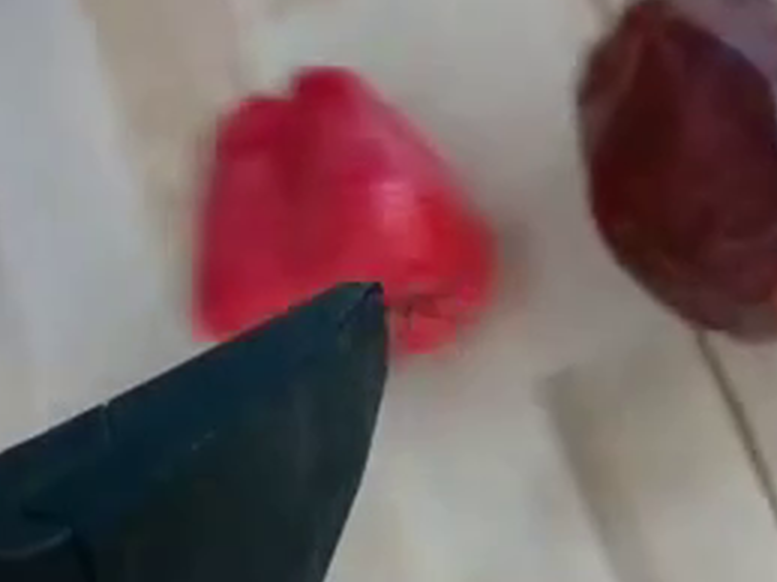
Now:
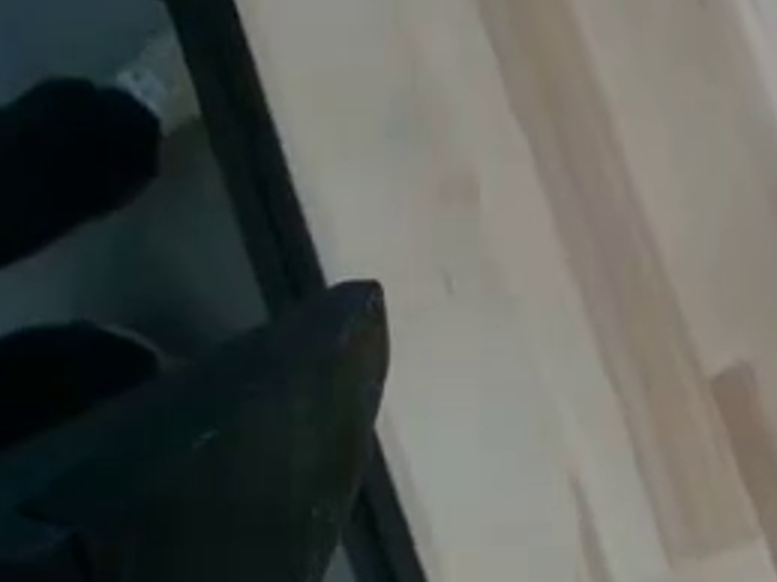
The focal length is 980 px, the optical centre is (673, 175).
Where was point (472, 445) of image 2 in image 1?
out of view
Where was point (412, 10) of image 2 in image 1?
out of view
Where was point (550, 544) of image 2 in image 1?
out of view
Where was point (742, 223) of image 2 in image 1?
out of view
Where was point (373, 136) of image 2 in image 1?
out of view
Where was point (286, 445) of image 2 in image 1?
on the gripper
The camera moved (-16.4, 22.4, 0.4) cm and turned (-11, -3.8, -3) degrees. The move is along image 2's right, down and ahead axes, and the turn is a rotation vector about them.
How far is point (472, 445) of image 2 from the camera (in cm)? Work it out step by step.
In image 1: out of view, so can't triangulate
Depth: about 28.3 cm
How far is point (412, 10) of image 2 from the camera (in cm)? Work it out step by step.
In image 1: out of view, so can't triangulate
Depth: about 28.8 cm
